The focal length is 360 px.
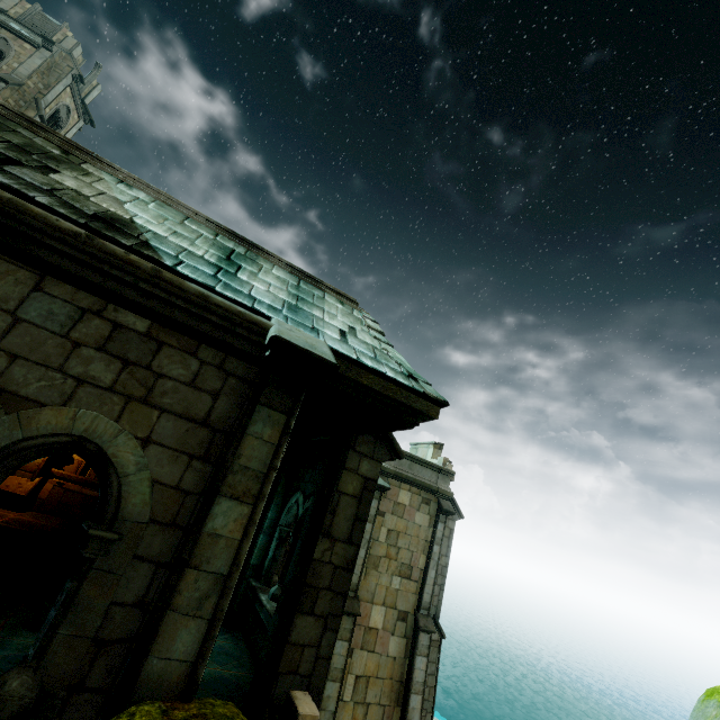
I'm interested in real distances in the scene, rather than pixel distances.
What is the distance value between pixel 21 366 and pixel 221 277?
6.58ft

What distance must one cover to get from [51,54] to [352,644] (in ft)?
134

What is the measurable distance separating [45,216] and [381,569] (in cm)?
1612

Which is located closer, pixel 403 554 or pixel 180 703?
pixel 180 703

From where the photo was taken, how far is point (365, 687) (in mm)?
13500

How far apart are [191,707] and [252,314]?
128 inches

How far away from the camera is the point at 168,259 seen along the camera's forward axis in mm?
3871

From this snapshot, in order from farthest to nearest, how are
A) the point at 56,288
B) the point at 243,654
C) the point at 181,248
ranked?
the point at 243,654
the point at 181,248
the point at 56,288

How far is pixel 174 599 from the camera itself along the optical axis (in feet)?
9.59

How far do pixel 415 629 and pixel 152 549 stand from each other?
51.7 feet

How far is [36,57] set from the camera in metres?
25.2

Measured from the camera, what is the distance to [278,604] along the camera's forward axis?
5566 millimetres

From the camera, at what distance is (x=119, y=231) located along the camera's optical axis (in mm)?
3801

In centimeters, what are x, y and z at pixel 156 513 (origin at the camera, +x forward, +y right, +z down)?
(313, -177, 134)

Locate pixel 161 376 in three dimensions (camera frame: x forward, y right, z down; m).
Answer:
(3.40, -1.88, 0.15)

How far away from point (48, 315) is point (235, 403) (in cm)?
174

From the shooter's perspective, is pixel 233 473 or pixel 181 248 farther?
pixel 181 248

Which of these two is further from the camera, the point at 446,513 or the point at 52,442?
the point at 446,513

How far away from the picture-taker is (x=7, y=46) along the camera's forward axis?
2462cm

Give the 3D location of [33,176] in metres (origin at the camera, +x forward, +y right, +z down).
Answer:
(3.74, -3.39, -1.91)

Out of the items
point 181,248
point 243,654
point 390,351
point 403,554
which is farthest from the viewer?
point 403,554

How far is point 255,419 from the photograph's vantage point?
3529 millimetres

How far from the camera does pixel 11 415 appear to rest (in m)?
2.85
